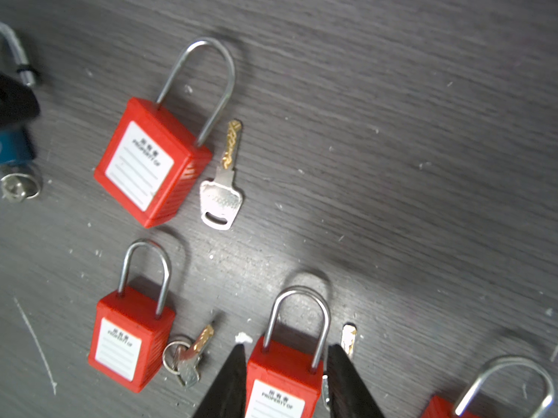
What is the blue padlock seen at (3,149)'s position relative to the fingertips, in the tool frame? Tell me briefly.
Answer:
Roughly 16.5 centimeters left, 5.2 centimeters up and 8.6 centimeters forward.
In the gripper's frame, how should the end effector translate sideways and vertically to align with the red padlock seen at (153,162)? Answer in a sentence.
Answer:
To line the gripper up with the red padlock seen at (153,162) in its own frame, it should move 6.2 centimeters left and 5.4 centimeters up.
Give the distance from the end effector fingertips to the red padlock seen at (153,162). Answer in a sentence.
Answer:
The red padlock seen at (153,162) is 9.8 centimeters away.
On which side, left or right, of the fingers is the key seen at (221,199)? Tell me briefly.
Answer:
Looks like left.
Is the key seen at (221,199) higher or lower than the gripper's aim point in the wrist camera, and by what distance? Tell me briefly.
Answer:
Around 3.3 centimeters up, I think.
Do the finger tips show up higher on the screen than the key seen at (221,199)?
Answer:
No.
